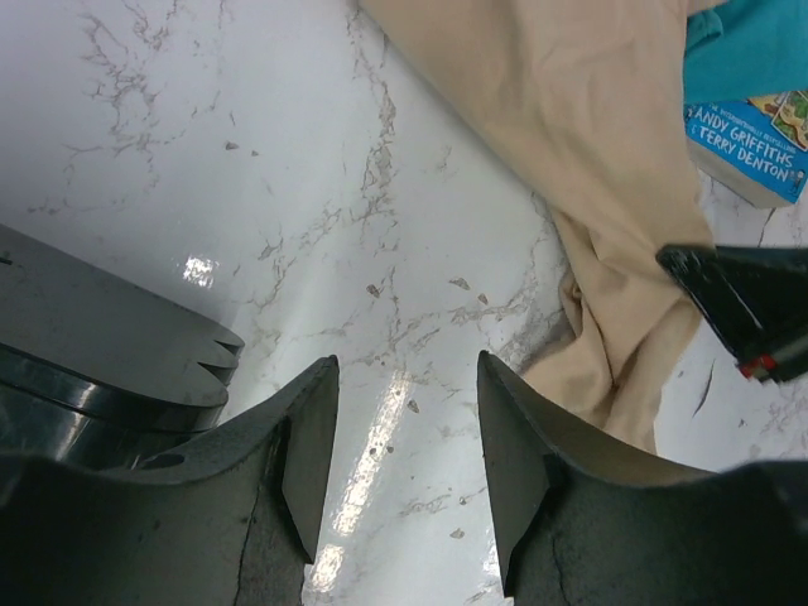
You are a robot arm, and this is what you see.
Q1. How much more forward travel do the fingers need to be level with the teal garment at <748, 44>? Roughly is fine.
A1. 27 centimeters.

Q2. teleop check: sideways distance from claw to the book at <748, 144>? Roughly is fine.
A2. 26 centimeters to the right.

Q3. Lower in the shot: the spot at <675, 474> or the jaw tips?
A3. The spot at <675, 474>.

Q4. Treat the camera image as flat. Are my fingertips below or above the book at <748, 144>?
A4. Below.

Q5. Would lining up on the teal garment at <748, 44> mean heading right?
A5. Yes.

